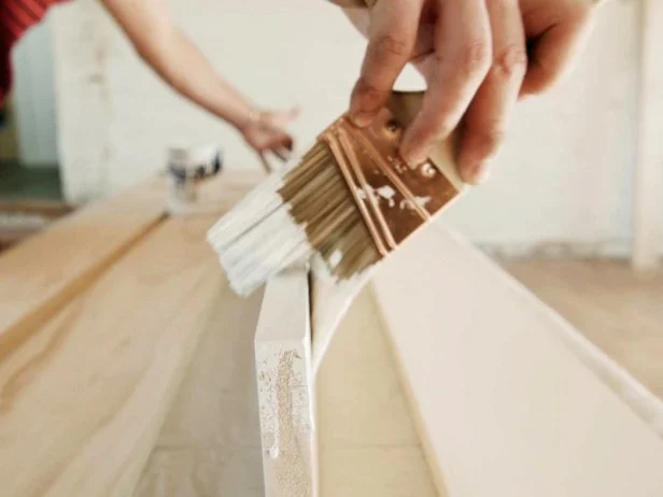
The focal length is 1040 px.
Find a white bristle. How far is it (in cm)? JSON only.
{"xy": [258, 238], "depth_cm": 48.3}
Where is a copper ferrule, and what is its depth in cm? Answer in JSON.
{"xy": [386, 179], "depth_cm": 47.0}
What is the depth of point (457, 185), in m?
0.476
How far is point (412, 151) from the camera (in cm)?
46.3
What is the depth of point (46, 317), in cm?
65.3
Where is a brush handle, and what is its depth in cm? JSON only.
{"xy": [442, 148], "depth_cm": 47.4}
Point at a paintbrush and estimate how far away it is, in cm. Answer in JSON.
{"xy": [337, 203], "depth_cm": 47.4}
